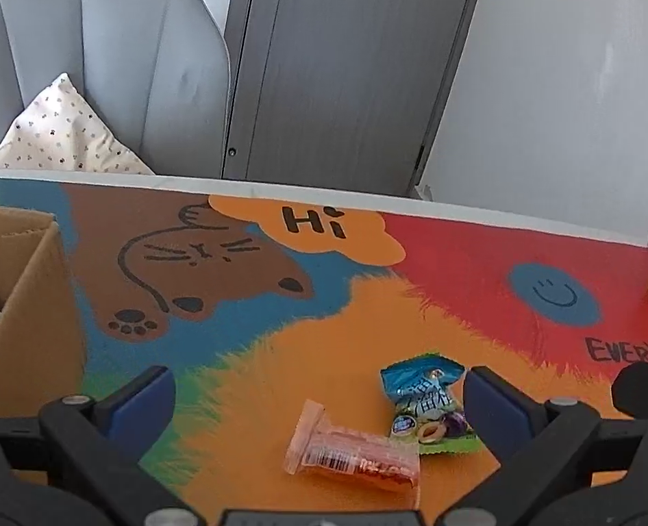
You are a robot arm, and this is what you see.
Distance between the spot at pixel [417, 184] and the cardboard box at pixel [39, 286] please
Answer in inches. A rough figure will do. 79 inches
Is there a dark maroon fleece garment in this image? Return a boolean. false
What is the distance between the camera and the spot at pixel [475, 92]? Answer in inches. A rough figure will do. 65 inches
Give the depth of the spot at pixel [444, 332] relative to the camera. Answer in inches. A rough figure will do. 13 inches
